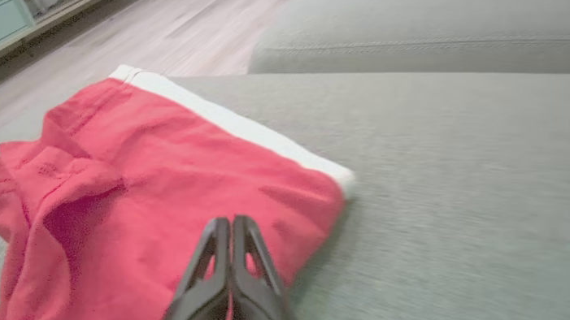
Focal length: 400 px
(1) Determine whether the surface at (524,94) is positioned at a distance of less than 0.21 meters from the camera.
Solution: no
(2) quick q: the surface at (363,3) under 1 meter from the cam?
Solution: yes
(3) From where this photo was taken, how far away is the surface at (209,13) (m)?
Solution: 2.019
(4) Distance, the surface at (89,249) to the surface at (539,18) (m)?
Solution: 0.476
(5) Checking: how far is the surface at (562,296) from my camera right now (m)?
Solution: 0.157
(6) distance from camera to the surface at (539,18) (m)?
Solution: 0.446
